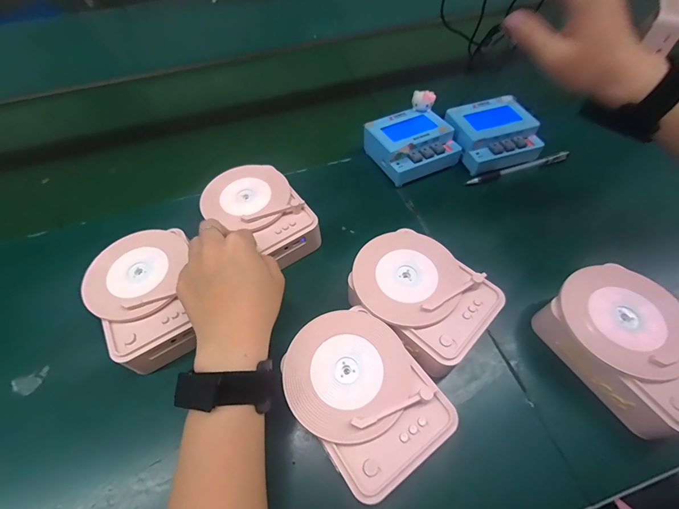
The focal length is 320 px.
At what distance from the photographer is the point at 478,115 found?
0.446m

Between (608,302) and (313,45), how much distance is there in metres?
0.662

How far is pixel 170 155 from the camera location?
1.620 feet

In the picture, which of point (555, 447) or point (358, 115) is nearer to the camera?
point (555, 447)

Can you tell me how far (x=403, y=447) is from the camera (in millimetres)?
236

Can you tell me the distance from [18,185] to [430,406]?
2.148 feet

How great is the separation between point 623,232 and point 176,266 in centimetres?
51.1

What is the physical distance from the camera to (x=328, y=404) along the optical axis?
24.8cm

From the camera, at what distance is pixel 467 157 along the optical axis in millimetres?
437

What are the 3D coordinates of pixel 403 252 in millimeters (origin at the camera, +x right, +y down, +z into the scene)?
(63, -2, 322)

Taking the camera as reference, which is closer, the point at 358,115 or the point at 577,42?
the point at 577,42

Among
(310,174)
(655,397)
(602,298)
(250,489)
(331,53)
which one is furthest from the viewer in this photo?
(331,53)

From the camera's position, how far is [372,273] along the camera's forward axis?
311 millimetres

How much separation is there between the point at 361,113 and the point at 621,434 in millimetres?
513

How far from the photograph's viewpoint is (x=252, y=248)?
0.888 feet

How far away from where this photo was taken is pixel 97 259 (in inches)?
12.85

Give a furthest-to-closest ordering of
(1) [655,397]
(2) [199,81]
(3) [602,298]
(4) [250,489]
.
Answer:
(2) [199,81] > (3) [602,298] > (1) [655,397] > (4) [250,489]

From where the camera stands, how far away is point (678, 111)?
26.1cm

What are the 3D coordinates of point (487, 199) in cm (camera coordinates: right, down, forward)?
(20.1, -7.4, 43.7)

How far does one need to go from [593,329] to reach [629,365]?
0.110ft

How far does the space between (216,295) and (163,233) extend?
149 mm

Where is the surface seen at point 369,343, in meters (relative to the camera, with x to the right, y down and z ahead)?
(0.026, 0.075, 0.275)
